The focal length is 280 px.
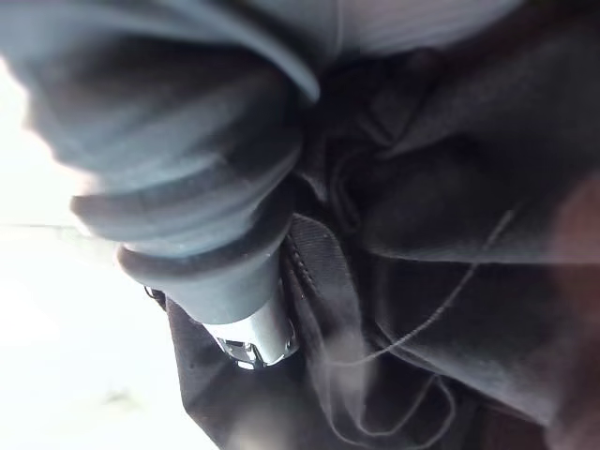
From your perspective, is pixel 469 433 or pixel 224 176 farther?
pixel 469 433

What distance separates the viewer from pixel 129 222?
0.208ft

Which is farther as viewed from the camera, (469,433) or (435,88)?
(469,433)

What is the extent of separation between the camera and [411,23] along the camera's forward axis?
0.06 meters

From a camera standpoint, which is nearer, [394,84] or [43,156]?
[394,84]

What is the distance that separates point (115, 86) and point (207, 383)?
0.13 m

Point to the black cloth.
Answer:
[441, 188]

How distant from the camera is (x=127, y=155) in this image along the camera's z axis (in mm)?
60

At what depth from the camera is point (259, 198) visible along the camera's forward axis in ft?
0.22

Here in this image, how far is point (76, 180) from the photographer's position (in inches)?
2.40

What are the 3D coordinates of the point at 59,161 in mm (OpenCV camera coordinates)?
(-46, -15, 56)

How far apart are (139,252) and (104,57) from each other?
0.222 ft

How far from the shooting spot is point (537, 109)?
63 mm

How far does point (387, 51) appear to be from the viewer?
0.222 ft

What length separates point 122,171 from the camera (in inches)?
2.43

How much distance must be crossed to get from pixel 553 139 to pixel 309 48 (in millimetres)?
57

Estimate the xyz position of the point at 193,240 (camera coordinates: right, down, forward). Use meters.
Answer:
(-0.025, 0.001, 0.070)

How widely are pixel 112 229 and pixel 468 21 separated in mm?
90
